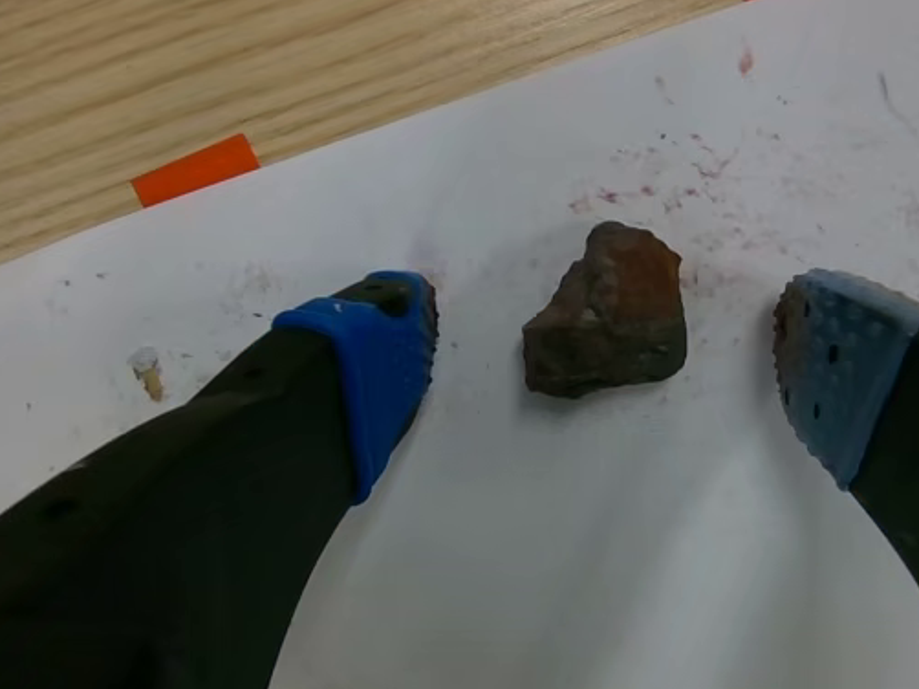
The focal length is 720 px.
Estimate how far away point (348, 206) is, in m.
0.119
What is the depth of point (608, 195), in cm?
12.0
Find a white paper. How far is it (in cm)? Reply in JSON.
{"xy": [720, 583], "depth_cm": 12.9}
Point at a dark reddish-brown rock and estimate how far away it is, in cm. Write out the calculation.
Pixel: (605, 332)
Edge pixels: (594, 229), (608, 387)
Apparent size = √((608 − 594)² + (387 − 229)²) = 159 px
Physical size ≈ 2.5 cm
Depth = focal length × physical size ÷ apparent size = 720 × 2.5 ÷ 159 = 11.3 cm
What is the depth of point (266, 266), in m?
0.120
